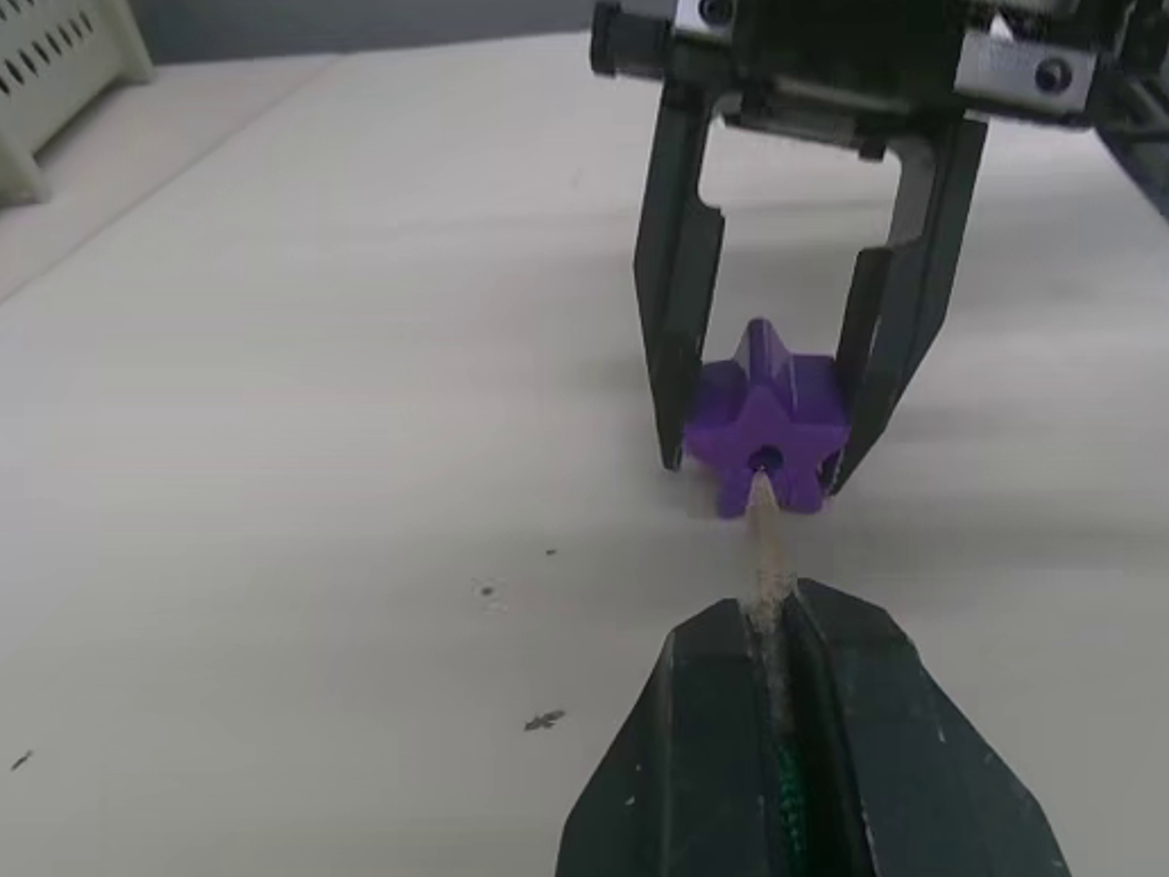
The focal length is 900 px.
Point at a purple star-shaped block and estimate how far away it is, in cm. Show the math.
Location: (766, 411)
Edge pixels: (696, 399), (833, 452)
Size in the image = √((833 − 696)² + (452 − 399)²) = 147 px
Real size ≈ 2.8 cm
Depth = focal length × real size ÷ size in the image = 900 × 2.8 ÷ 147 = 17.1 cm
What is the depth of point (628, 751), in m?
0.070
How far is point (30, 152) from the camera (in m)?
0.415
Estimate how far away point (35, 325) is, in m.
0.304
